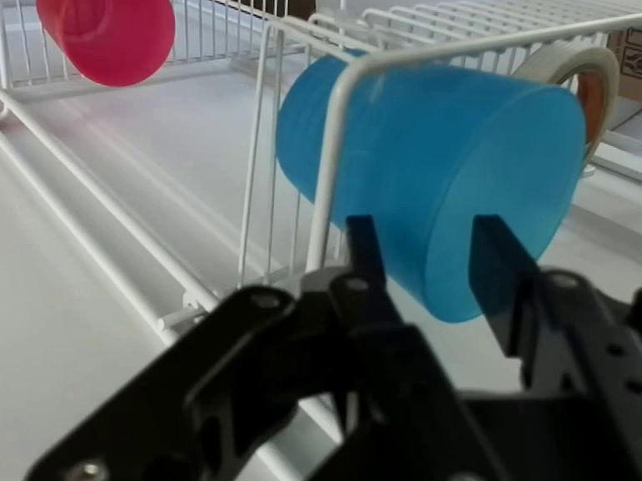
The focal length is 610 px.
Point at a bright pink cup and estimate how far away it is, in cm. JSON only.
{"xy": [103, 7], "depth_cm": 42.0}
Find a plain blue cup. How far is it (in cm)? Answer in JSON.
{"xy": [463, 136], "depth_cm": 17.6}
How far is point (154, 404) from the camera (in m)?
0.091
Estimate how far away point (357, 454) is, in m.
0.085
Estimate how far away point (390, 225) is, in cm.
18.6
